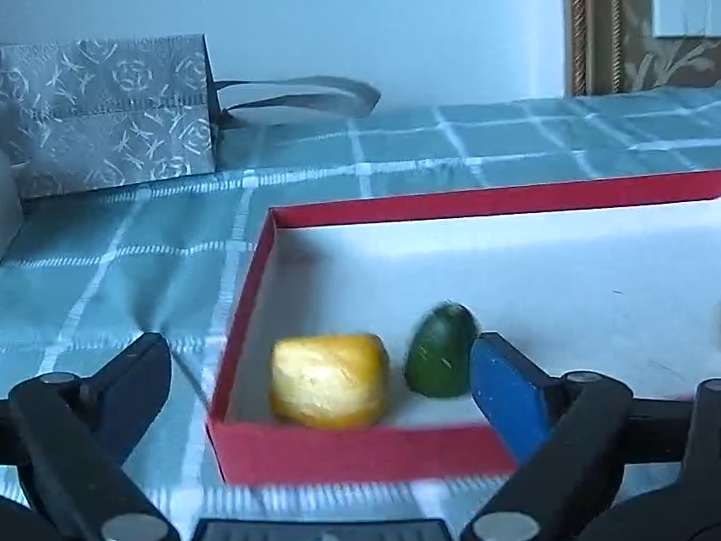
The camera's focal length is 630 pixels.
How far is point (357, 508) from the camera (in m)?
0.205
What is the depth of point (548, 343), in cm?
27.8
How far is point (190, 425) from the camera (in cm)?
25.3
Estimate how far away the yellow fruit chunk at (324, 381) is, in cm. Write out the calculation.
Actual size ~ 4.6 cm
Edges: (271, 381), (386, 381)
Size in pixels = 386 - 271 = 115 px
Distance from the camera = focal length * actual size / size in pixels = 630 * 4.6 / 115 = 25.2 cm
